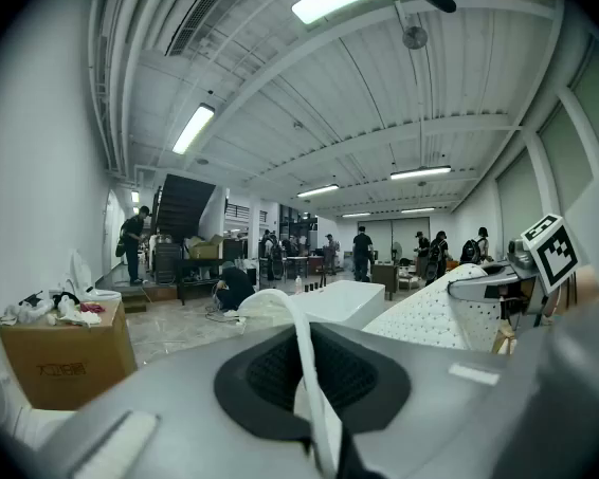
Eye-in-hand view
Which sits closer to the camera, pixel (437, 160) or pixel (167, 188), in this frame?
Pixel (437, 160)
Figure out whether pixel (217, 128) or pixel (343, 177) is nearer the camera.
Pixel (217, 128)
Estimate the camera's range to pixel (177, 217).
392 cm
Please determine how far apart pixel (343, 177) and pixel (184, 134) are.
340 cm
